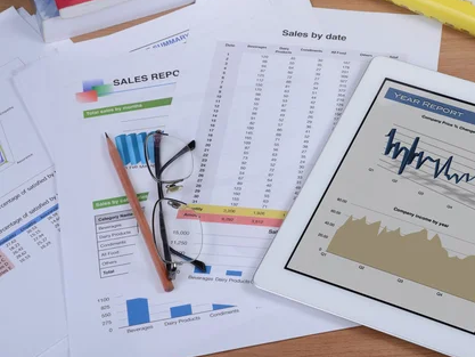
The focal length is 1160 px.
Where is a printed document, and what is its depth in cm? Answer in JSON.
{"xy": [273, 121], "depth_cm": 97.0}
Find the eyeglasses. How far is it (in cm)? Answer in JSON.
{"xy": [170, 209], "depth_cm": 92.7}
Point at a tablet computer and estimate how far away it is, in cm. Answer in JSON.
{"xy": [427, 209], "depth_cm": 89.4}
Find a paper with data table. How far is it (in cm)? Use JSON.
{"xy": [112, 228], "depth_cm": 92.2}
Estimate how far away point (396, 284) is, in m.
0.861
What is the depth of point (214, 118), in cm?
97.5
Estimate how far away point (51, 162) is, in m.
0.962
